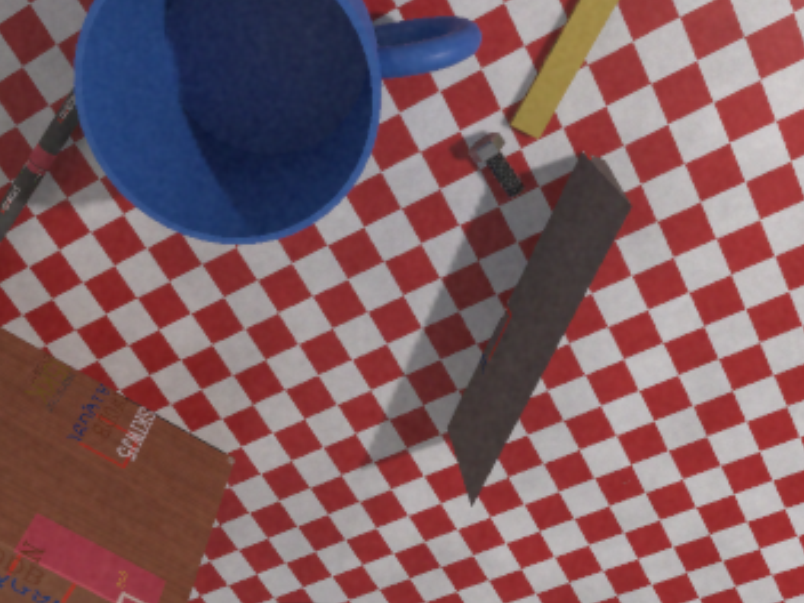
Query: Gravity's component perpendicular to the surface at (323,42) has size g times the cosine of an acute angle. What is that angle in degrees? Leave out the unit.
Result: 0
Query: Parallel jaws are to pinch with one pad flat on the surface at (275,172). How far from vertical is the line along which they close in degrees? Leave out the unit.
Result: 84
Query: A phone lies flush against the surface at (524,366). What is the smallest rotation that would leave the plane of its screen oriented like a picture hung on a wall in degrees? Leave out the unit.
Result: 10
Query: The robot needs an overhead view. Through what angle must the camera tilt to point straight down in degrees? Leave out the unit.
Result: 25
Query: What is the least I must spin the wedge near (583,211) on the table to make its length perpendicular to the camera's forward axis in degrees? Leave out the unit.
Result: 69
